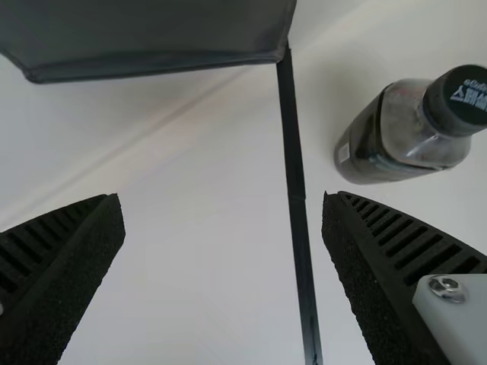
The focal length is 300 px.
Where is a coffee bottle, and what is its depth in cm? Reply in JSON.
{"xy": [380, 141], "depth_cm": 21.4}
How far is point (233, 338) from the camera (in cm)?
30.0
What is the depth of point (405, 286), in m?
0.069
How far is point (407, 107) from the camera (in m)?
0.198
